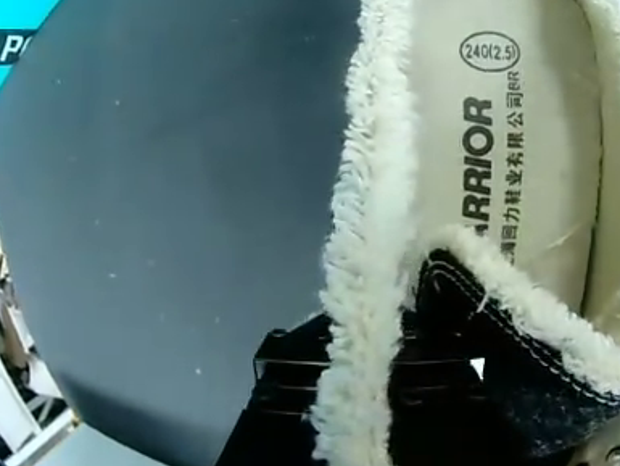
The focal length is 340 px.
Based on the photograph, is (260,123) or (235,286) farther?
(235,286)

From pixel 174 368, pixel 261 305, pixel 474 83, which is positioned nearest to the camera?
pixel 474 83

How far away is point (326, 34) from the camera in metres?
0.111

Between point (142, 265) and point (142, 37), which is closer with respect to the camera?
point (142, 37)

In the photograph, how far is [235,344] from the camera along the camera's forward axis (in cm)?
16.3

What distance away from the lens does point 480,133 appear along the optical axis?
92 mm

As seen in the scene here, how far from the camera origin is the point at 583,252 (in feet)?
0.300

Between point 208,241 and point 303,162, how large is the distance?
0.058 metres

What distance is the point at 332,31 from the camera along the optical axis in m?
0.110

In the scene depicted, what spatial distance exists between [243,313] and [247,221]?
45 millimetres

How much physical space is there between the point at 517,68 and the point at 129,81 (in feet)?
0.564

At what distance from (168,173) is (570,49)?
175 millimetres

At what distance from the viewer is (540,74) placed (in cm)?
8.5

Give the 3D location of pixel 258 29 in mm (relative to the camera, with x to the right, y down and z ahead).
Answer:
(-23, -79, 118)

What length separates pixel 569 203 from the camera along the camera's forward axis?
0.090 metres

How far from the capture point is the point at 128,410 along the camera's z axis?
0.746 feet

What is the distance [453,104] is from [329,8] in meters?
0.061

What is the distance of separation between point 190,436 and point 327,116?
0.233 m

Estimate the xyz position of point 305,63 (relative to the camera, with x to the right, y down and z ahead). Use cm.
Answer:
(-0.3, -6.2, 11.6)

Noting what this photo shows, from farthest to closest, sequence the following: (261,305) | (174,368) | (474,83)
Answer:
(174,368) > (261,305) > (474,83)

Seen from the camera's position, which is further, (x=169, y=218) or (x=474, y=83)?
(x=169, y=218)

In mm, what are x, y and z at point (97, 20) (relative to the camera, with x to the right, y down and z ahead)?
(-132, -113, 141)

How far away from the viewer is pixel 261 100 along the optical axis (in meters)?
0.125
